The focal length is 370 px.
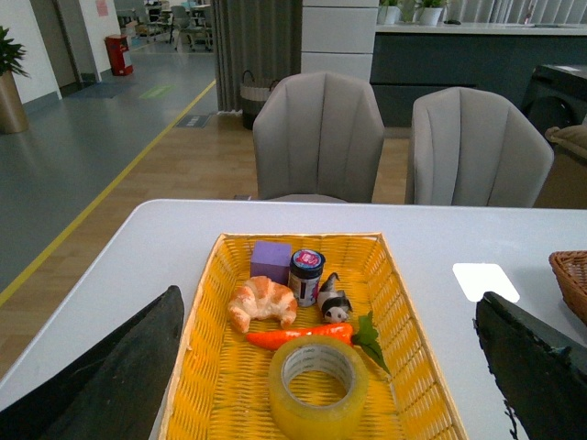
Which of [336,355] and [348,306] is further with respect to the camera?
[348,306]

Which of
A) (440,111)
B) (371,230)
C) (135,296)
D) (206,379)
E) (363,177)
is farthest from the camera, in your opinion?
(363,177)

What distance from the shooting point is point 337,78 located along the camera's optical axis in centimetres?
122.1

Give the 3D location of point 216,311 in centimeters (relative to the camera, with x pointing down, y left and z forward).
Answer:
(12.0, 10.5, 50.7)

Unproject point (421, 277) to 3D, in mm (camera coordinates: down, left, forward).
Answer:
(90, -221, 628)

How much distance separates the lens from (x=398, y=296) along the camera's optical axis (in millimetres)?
504

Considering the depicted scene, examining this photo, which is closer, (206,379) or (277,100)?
(206,379)

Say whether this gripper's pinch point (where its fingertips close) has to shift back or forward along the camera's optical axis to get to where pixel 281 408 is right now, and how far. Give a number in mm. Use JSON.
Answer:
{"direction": "forward", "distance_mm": 272}

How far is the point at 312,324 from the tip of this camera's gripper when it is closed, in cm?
43.8

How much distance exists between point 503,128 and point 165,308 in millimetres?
1271

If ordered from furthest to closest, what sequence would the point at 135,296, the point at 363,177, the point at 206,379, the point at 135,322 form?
the point at 363,177 → the point at 135,296 → the point at 206,379 → the point at 135,322

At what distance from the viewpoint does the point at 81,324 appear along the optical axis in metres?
0.531

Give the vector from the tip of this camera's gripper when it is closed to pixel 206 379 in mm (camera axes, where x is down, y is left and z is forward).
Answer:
(159, 109, 322)

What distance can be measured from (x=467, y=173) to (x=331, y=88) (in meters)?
0.523

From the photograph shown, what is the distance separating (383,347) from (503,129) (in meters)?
0.940

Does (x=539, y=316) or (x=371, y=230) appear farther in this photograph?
(x=371, y=230)

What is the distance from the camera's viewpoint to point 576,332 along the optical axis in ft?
1.724

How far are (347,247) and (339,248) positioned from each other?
13 mm

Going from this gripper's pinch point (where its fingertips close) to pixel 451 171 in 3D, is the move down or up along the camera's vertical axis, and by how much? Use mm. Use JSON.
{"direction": "up", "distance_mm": 188}

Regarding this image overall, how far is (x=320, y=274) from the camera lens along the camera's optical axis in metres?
0.515

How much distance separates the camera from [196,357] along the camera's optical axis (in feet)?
1.377

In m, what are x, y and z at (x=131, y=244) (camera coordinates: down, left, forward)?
(0.038, 0.315, 0.711)

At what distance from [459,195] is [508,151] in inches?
7.63

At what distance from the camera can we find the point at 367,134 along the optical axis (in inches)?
47.25

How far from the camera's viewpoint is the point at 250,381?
0.440 meters

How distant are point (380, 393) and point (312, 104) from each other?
1.027m

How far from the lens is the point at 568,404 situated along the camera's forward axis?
0.071 metres
